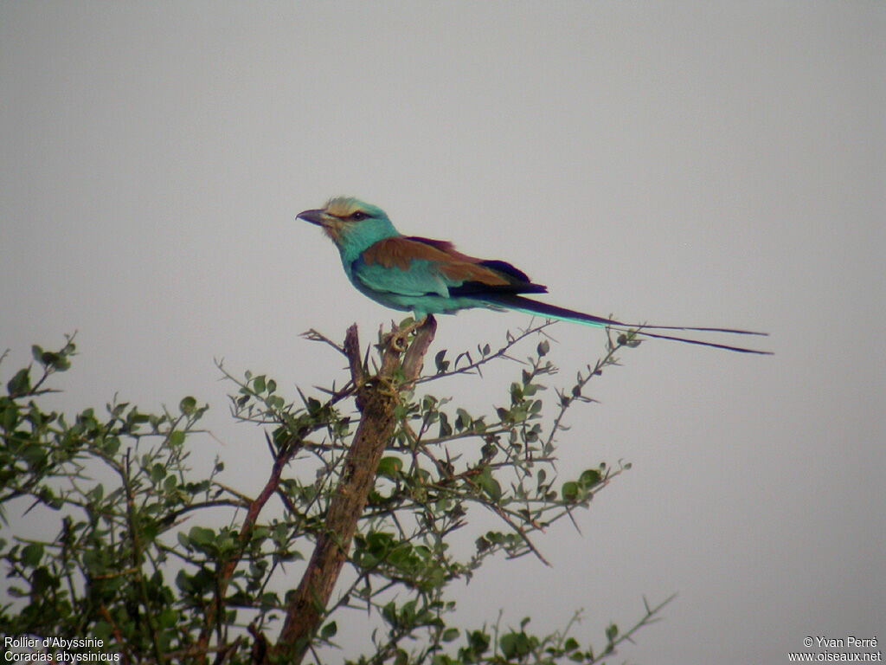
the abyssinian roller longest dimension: 410 mm.
